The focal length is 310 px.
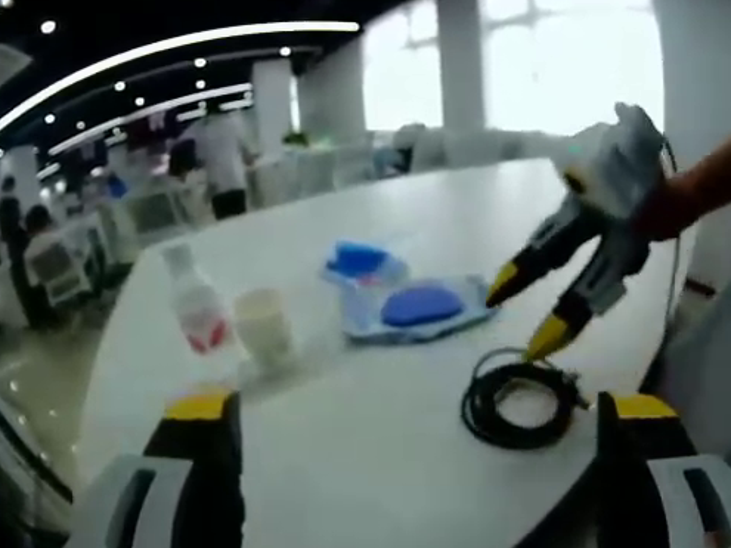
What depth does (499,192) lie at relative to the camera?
98.4 centimetres

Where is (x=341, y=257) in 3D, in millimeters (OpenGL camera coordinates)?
(-44, 30, -574)

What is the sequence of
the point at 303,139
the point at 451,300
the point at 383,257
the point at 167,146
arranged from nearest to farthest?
the point at 451,300 < the point at 383,257 < the point at 167,146 < the point at 303,139

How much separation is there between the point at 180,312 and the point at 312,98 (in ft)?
21.53

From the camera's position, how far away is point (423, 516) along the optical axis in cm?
18.4

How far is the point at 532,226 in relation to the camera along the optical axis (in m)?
0.68

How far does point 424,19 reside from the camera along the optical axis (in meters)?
2.85

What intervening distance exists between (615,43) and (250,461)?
2.87 meters

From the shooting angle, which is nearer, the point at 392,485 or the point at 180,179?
the point at 392,485

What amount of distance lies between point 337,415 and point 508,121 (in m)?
2.99

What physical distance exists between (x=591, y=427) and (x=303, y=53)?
6.92 metres

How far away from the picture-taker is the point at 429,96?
3.30 metres

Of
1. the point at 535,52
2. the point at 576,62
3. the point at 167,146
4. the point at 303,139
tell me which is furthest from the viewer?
the point at 303,139

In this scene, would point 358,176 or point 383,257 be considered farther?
point 358,176

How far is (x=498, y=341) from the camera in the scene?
352mm

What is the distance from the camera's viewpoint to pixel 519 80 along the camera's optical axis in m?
2.19

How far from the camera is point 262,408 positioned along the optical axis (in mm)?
306

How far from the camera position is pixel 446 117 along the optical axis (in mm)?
3098

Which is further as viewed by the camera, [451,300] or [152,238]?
[152,238]

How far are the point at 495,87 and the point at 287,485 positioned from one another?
3.23m

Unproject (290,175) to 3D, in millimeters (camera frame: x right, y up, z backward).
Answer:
(-808, 1014, -3103)

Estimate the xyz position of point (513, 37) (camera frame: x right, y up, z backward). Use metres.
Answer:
(1.248, 2.175, -2.019)

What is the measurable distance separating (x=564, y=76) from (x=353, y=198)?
222.8cm
